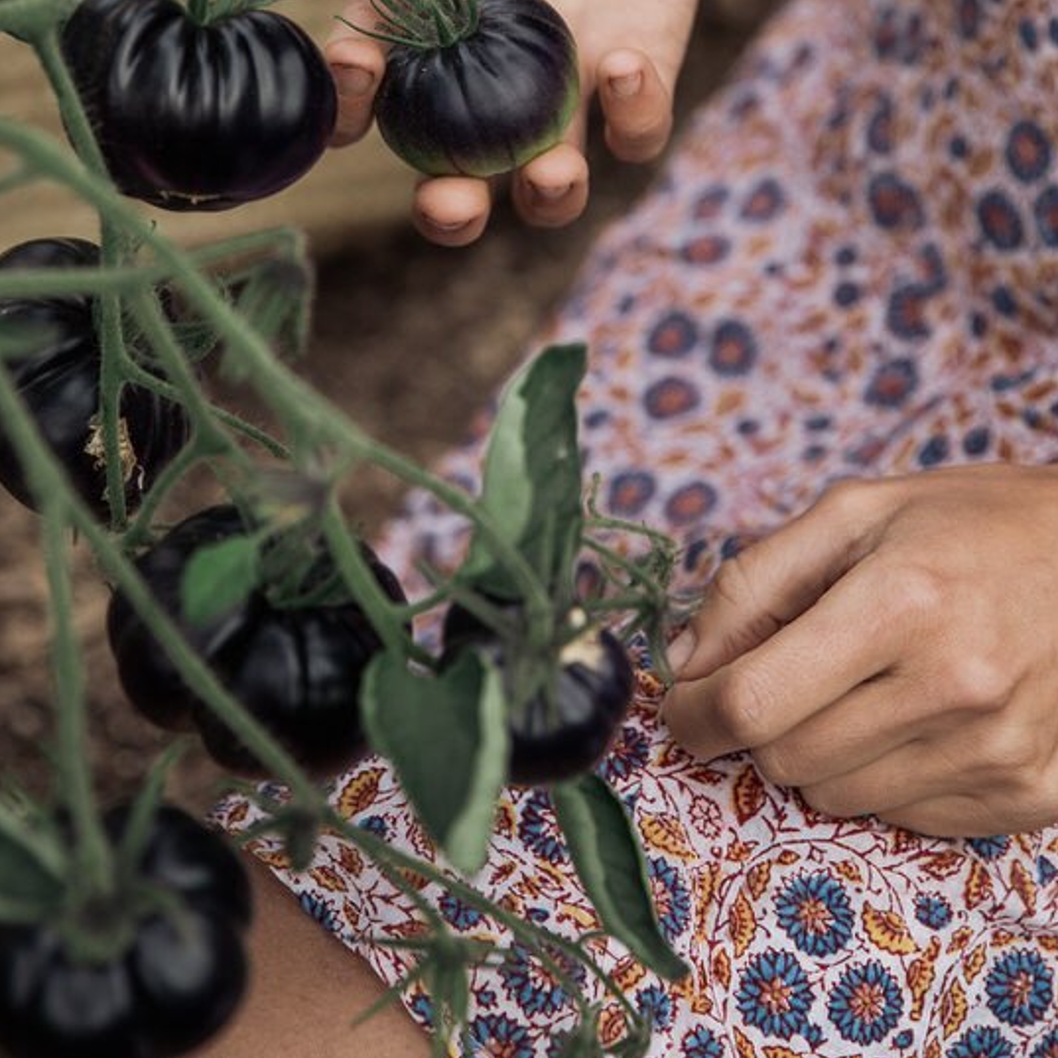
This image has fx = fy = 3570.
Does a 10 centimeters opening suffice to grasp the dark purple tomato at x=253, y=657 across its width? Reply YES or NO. YES.
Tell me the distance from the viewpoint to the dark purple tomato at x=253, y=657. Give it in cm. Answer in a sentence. I'd say 80.5 centimeters.
